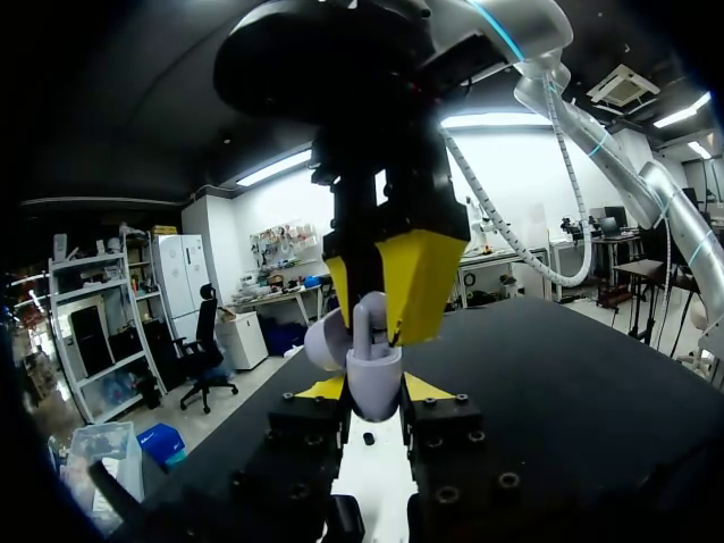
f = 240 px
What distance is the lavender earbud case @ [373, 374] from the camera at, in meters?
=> roughly 0.09 m
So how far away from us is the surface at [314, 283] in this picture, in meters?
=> roughly 2.81 m
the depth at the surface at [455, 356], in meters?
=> roughly 0.38 m
